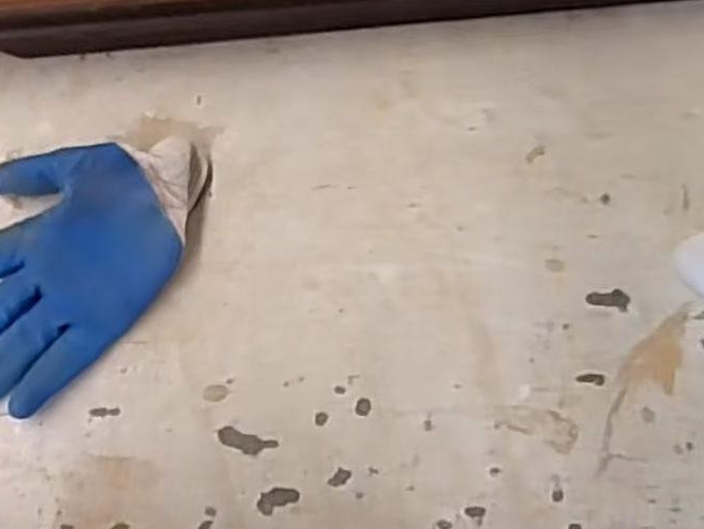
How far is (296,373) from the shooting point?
1.558ft

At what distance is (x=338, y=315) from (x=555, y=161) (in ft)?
0.540

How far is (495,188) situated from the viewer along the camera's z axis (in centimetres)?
51.8

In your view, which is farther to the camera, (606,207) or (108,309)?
(606,207)

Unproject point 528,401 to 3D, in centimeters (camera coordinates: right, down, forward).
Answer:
(9.7, 7.8, 48.6)

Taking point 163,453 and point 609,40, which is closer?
point 163,453

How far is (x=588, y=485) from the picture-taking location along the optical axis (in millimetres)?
480

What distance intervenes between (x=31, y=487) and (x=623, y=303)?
354 mm

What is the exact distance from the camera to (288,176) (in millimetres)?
503

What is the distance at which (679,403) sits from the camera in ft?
1.639

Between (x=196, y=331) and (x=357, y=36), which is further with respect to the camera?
(x=357, y=36)

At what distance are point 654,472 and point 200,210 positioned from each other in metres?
0.299

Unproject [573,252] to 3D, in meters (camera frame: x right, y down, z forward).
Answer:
(0.128, -0.007, 0.510)

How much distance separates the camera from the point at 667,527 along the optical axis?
19.00 inches

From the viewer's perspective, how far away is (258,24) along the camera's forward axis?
0.505 meters

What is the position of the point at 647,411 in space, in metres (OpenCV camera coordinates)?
(0.165, 0.083, 0.495)

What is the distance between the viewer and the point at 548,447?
1.577ft

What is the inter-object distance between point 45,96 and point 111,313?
15.0cm

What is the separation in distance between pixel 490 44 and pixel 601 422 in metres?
0.238

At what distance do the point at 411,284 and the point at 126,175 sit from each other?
0.175 m

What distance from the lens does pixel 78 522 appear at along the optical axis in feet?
1.442
